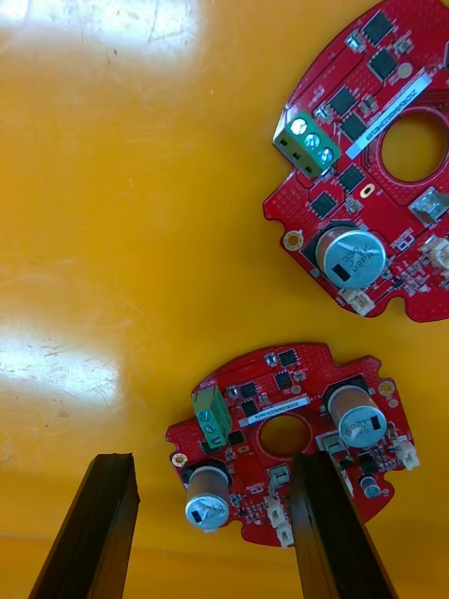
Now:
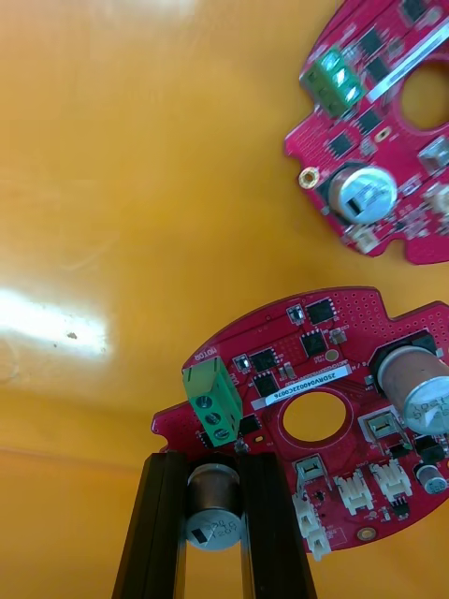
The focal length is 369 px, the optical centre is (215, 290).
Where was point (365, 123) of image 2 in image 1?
[346, 181]
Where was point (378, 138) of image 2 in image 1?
[363, 195]
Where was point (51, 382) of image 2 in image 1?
[46, 462]
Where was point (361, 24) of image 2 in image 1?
[329, 86]
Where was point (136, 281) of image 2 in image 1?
[124, 355]
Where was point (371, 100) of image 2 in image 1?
[350, 158]
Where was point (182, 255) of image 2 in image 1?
[170, 325]
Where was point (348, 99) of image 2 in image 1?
[324, 161]
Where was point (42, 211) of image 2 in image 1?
[23, 292]
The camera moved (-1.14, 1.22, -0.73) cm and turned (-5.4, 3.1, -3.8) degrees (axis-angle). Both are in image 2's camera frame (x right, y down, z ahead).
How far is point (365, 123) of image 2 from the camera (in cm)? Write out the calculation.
In image 1: (346, 181)
Lens distortion: small
Corrected for the turn = (346, 181) rotated by (5.4, -3.1, 3.8) degrees = (336, 153)
Shift in y = 153 − 123 = 30 px
Pixels from centre = 153 − 290 = -137 px
Depth = (focal length × move down − pixels from centre × move ahead) / shift = (369 × 1.22 − (-137) × (-0.73)) / 30 = (450.18 − 100.01) / 30 = 350.17 / 30 = 11.7 cm
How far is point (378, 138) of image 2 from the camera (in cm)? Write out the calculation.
In image 1: (363, 195)
Lens distortion: small
Corrected for the turn = (363, 195) rotated by (5.4, -3.1, 3.8) degrees = (351, 169)
Shift in y = 169 − 138 = 31 px
Pixels from centre = 169 − 290 = -121 px
Depth = (focal length × move down − pixels from centre × move ahead) / shift = (369 × 1.22 − (-121) × (-0.73)) / 31 = (450.18 − 88.33) / 31 = 361.85 / 31 = 11.7 cm
